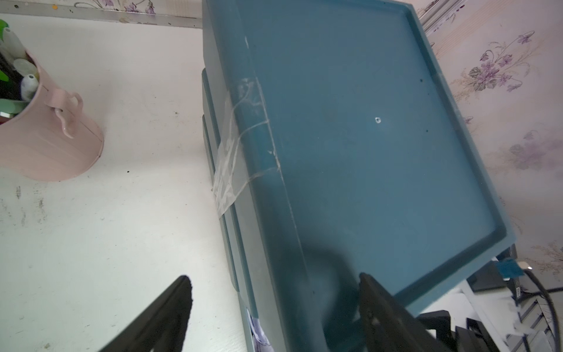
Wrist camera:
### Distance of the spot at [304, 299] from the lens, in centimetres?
Roughly 8.4 cm.

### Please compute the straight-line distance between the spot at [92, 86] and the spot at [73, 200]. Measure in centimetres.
Roughly 15.3 cm.

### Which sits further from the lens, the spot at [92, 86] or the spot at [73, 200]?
The spot at [92, 86].

